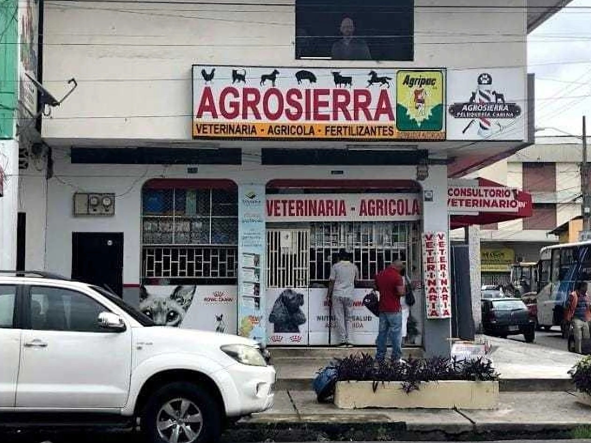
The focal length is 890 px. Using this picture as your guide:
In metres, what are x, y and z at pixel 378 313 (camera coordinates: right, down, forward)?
(1.30, 1.44, 14.03)

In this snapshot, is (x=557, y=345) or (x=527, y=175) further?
(x=527, y=175)

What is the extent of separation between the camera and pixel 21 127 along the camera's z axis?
552 inches

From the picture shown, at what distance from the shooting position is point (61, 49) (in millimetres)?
14875

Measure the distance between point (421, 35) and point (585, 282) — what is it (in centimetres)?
1462

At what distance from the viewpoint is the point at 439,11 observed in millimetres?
15573

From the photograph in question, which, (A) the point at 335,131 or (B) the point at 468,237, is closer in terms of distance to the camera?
(A) the point at 335,131

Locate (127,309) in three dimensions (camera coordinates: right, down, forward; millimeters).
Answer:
(-1723, 904, 9203)

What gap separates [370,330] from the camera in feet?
53.2

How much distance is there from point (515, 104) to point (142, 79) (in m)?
6.29

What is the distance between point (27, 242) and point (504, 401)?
27.4 ft

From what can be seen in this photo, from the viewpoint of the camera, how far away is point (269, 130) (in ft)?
48.5

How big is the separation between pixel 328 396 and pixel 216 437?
3.78 metres

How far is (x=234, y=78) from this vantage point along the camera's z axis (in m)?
14.8

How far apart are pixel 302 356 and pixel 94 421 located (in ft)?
24.5

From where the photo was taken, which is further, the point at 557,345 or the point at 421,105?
the point at 557,345

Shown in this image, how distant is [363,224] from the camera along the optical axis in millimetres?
16324

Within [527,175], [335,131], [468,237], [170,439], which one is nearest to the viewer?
[170,439]

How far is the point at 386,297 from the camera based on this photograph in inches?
543

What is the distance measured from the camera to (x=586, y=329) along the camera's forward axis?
1985 cm

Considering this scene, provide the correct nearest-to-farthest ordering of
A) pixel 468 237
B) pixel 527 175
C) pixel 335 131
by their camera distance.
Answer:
pixel 335 131, pixel 468 237, pixel 527 175

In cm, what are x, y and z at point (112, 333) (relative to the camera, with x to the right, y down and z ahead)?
(-180, 111, 881)

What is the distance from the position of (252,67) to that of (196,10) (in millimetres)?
1468
